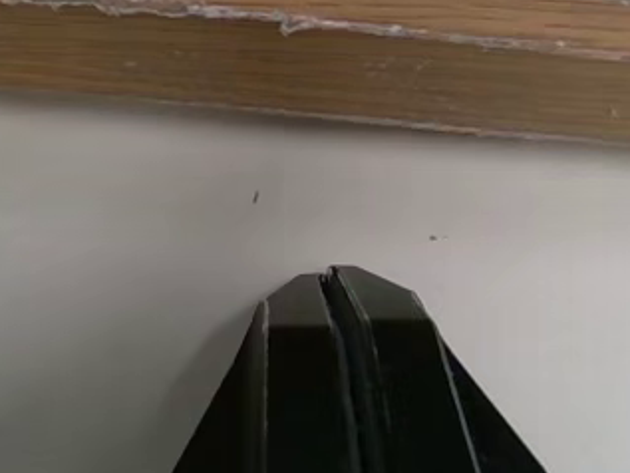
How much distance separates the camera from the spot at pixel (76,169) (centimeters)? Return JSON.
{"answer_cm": 10.6}
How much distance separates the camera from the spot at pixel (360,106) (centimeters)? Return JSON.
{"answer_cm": 10.8}
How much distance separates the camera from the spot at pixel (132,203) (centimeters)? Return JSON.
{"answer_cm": 10.6}
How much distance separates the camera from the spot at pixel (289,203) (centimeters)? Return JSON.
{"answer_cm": 10.8}
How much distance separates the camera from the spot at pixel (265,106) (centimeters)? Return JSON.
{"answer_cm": 10.5}
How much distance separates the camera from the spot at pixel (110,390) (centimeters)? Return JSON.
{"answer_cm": 9.7}
